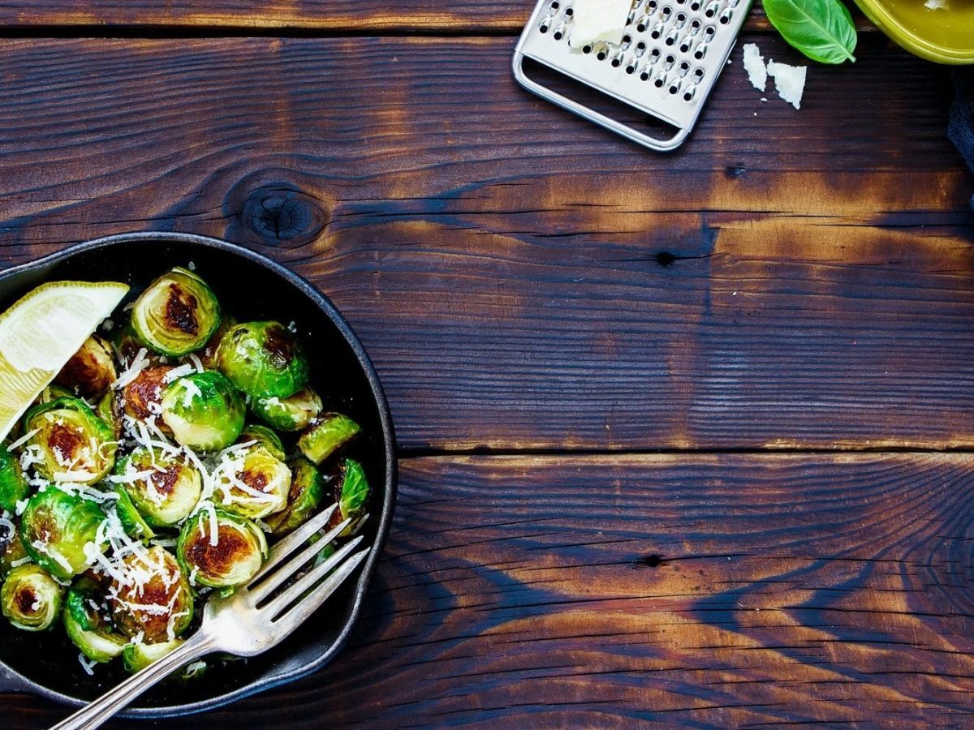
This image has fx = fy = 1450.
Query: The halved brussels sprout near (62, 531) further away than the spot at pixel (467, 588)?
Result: no
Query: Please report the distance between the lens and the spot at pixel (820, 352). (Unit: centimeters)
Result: 65.9
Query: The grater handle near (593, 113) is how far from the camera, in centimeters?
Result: 65.1
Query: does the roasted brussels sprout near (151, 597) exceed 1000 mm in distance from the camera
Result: no
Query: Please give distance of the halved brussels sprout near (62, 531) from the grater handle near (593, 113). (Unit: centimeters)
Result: 29.1
